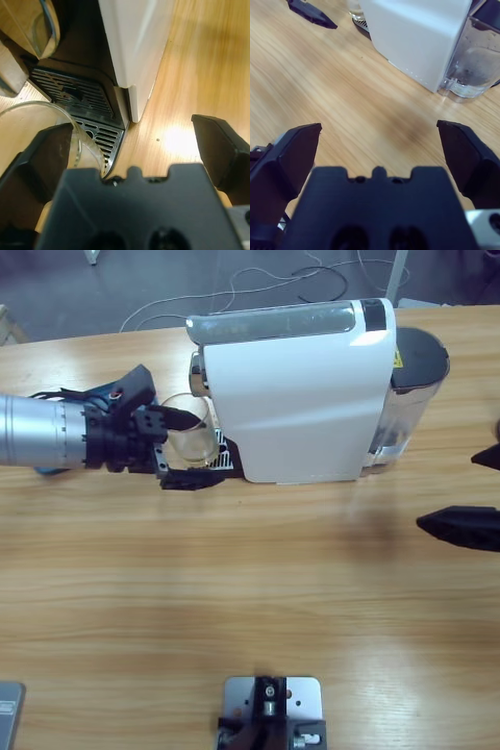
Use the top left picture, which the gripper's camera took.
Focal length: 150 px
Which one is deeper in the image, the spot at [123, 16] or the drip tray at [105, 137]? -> The drip tray at [105, 137]
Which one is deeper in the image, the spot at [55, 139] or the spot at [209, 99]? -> The spot at [209, 99]
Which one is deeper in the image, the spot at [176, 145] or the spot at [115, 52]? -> The spot at [176, 145]
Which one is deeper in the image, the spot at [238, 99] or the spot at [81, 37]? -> The spot at [238, 99]
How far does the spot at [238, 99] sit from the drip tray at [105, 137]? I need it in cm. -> 19.5 cm
